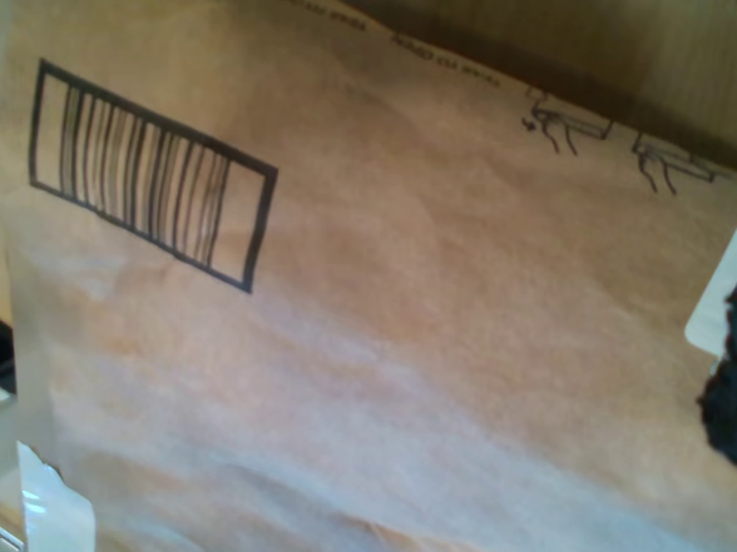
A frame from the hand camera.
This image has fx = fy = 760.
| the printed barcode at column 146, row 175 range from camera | 201 mm. |
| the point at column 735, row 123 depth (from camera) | 225 mm. |
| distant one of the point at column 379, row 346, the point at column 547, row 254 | The point at column 379, row 346. |
